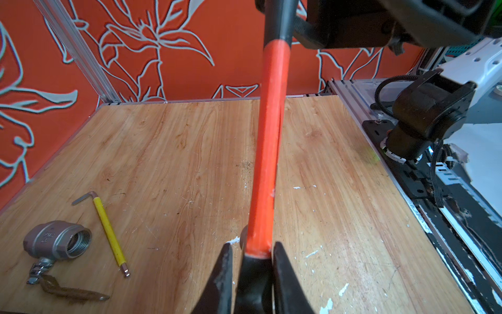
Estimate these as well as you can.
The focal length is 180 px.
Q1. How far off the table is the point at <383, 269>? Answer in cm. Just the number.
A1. 0.0

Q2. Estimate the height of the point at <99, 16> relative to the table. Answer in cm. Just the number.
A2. 19.0

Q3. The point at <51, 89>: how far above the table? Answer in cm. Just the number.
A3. 8.8

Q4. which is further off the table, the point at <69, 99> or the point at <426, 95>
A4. point at <426, 95>

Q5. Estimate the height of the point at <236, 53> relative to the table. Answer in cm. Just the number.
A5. 8.9

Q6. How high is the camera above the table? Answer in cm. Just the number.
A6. 28.5

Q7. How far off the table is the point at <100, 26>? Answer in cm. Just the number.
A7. 17.0

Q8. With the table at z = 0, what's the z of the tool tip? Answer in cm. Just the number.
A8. 18.1

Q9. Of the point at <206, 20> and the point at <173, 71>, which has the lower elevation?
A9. point at <173, 71>

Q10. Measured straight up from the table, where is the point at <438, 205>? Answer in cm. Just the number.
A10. 0.0

